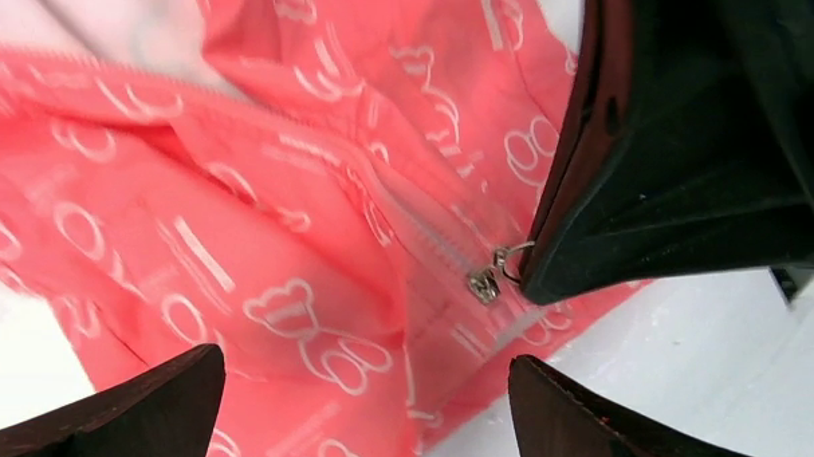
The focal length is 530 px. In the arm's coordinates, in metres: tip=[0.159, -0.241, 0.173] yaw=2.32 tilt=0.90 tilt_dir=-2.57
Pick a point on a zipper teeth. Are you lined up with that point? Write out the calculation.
Zipper teeth: pixel (79, 59)
Where the gripper would land if lowered straight down: (325, 338)
Offset right in the image ≈ -0.109 m
Offset up in the image ≈ 0.123 m
Image right, in the arm's axes = (cos(yaw), sin(yaw)) = (cos(2.32), sin(2.32)) = (-0.681, 0.732)
Image up, in the arm's axes = (-sin(yaw), cos(yaw)) = (-0.732, -0.681)
Move = offset right · image right + offset up · image up = -0.109 · (-0.681, 0.732) + 0.123 · (-0.732, -0.681) = (-0.016, -0.164) m
Goal = tip + move = (0.159, -0.241) + (-0.016, -0.164) = (0.143, -0.405) m
Distance to move = √((-0.016)² + (-0.164)²) = 0.165 m
Lined up (within 0.02 m)? 0.165 ≥ 0.02, so no
